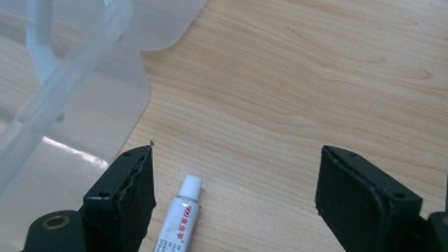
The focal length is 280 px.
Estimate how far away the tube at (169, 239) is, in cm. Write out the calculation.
Actual size ~ 2.0 cm
Endpoints: (159, 236), (188, 247)
Size in the image = sqrt((188 - 159)**2 + (247 - 236)**2) = 31 px
Depth = focal length * actual size / size in the image = 280 * 2.0 / 31 = 18.1 cm
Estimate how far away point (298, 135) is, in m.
0.228
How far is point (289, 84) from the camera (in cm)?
24.8
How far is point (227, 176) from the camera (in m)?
0.213
